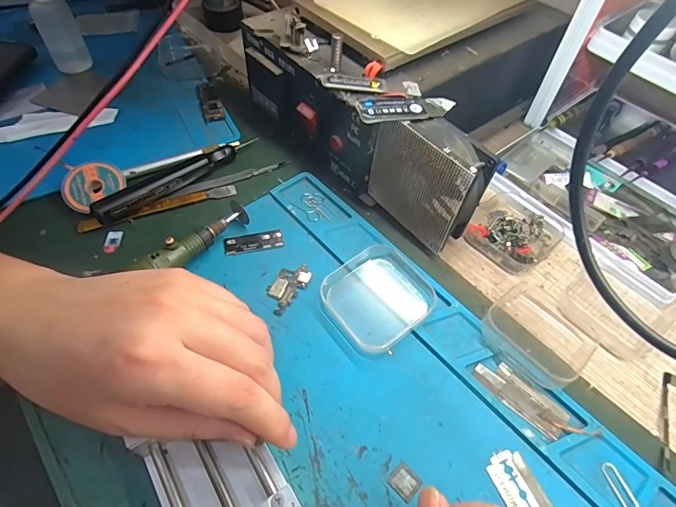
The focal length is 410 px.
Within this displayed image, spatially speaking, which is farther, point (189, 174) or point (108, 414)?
point (189, 174)

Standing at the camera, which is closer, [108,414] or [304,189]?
[108,414]

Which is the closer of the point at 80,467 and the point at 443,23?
the point at 80,467

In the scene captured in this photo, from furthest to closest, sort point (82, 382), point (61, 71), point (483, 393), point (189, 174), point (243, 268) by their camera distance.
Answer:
point (61, 71), point (189, 174), point (243, 268), point (483, 393), point (82, 382)

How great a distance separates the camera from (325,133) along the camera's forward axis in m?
0.325

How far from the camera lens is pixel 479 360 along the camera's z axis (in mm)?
260

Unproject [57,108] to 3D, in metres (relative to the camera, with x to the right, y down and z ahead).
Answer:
(-0.271, -0.140, 0.392)

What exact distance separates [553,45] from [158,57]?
384mm

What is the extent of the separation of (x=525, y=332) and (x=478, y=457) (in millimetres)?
94

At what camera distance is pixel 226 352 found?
0.186 metres

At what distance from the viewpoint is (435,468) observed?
223mm

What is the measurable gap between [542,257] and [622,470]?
0.150 metres

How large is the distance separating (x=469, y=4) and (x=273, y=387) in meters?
0.329

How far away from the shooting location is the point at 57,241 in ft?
1.012

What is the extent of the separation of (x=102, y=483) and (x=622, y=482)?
27.7 cm

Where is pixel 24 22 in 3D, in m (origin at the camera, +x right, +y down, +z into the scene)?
(-0.372, -0.275, 0.482)

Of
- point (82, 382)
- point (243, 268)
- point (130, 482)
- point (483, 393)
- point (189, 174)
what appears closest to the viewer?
point (82, 382)

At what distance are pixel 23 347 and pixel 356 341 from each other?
17.5 cm

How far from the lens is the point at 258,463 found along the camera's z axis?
0.214 metres

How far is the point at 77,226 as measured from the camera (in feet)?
1.023

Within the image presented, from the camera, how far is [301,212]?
0.329 metres

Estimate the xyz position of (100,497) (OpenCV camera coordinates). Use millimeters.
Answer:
(-122, 126, 209)

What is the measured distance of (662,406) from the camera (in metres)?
0.252
